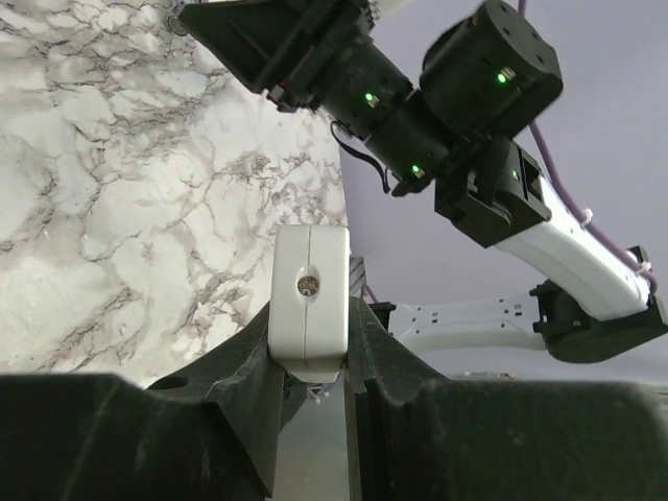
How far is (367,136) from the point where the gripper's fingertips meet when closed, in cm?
17.7

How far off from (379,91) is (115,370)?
0.287 m

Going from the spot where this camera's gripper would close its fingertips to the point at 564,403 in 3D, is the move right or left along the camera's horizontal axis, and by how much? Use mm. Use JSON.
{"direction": "right", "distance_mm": 25}

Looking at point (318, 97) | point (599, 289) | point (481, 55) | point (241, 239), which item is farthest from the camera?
point (241, 239)

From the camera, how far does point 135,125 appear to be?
34.2 cm

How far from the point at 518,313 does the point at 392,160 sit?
29.1 cm

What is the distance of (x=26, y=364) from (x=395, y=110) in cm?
28.9

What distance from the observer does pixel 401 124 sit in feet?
0.911

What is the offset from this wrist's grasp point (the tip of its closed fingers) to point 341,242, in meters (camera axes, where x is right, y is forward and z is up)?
(0.008, -0.048, 0.022)

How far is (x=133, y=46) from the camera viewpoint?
34.2 cm

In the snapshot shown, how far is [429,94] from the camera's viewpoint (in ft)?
0.838

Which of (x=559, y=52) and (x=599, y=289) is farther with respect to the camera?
(x=559, y=52)

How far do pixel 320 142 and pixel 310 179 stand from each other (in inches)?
3.51

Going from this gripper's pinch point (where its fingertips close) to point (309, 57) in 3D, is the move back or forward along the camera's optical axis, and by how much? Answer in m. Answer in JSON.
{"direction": "forward", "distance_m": 0.114}

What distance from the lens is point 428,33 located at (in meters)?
0.748

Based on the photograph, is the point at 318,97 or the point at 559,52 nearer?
the point at 318,97

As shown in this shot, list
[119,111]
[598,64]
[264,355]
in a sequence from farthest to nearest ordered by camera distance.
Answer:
[598,64], [119,111], [264,355]

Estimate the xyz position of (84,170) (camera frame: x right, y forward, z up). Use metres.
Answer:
(-0.185, 0.296, 0.062)

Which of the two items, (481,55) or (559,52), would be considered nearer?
(481,55)

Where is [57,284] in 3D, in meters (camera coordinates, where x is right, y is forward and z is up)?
(-0.190, 0.275, -0.020)

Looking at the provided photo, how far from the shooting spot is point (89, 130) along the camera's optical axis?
302 mm

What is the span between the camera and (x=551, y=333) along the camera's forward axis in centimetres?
44.8

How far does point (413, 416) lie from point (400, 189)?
27.9 centimetres

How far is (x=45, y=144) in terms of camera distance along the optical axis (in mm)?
271

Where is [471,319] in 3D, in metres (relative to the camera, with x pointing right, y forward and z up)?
(0.167, 0.506, -0.080)

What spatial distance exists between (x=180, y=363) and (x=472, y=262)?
0.626 meters

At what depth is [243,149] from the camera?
1.632 ft
